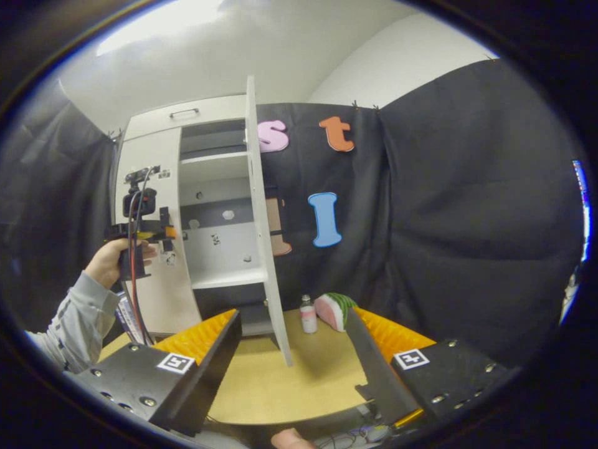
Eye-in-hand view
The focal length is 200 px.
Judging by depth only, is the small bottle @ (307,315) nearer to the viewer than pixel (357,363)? no
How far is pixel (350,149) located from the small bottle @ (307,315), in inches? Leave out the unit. 38.8
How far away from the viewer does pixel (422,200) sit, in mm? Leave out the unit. 876
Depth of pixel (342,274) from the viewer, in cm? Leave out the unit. 106.9
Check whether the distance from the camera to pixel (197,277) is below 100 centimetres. yes
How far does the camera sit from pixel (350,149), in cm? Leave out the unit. 103.7
